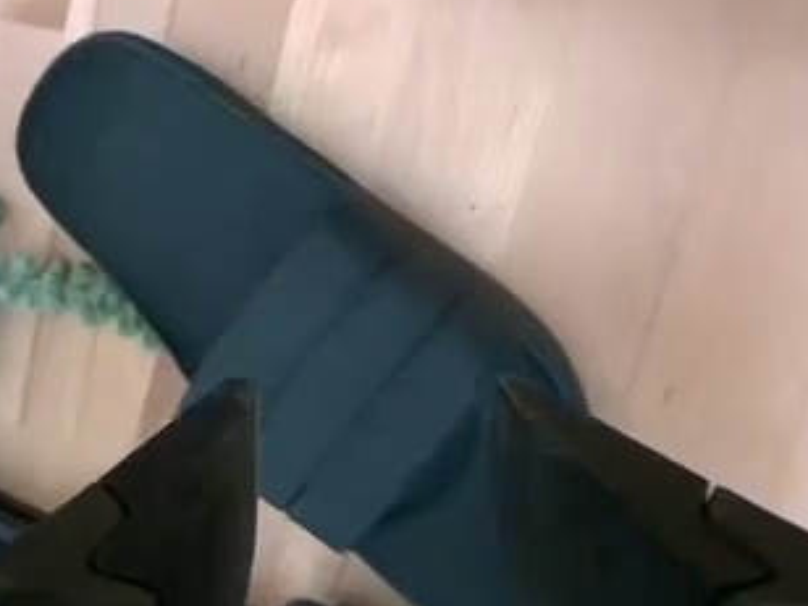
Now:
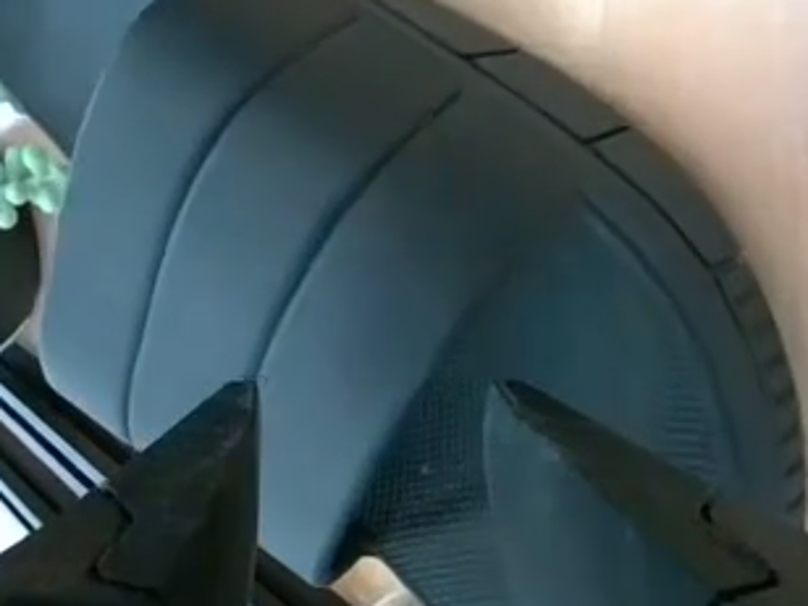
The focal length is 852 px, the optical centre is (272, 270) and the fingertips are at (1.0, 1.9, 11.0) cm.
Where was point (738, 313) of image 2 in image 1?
[577, 402]
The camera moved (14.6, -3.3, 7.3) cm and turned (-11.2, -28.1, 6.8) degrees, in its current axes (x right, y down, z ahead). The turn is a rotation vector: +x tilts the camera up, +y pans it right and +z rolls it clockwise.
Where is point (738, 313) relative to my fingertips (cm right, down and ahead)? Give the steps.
Same point in image 1: (577, 402)
Lens distortion: small
Without the rotation = (577, 402) rotated by (11.2, 28.1, -6.8) degrees = (1215, 166)
Disparity in x = 1215 - 738 = 477 px
Pixels from centre = 1215 - 272 = 943 px
Depth = (focal length * move right - pixels from centre * move ahead) / disparity = (852 * 14.6 - 943 * 7.3) / 477 = (12439.2 - 6883.9) / 477 = 5555.3 / 477 = 11.6 cm
Right of the camera = (x - centre x) * depth / focal length = (738 - 272) * 11.6 / 852 = 6.3 cm
Down from the camera = (y - centre y) * depth / focal length = (313 - 270) * 11.6 / 852 = 0.6 cm
From the fingertips = (right, down, depth) - fingertips = (6.3, 0.6, 11.6) - (1.0, 1.9, 11.0) = (5.3, -1.3, 0.6) cm
Between the fingers? no
